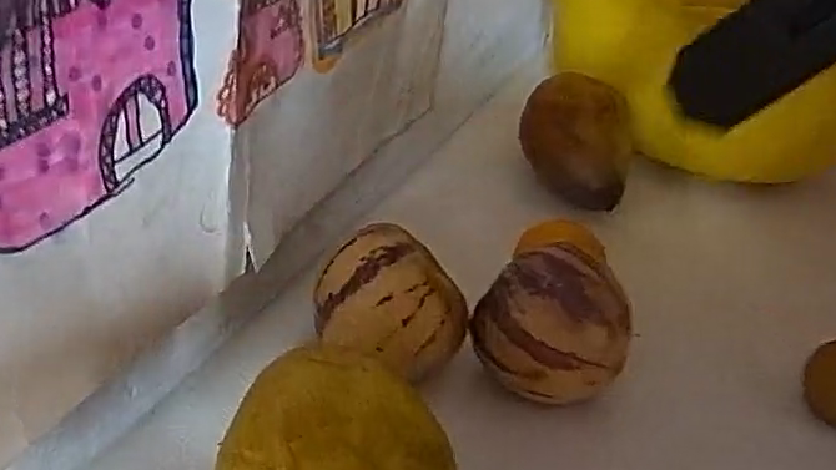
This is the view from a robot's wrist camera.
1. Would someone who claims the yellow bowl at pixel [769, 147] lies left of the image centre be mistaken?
yes
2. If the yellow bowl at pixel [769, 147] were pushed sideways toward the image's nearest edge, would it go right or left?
right
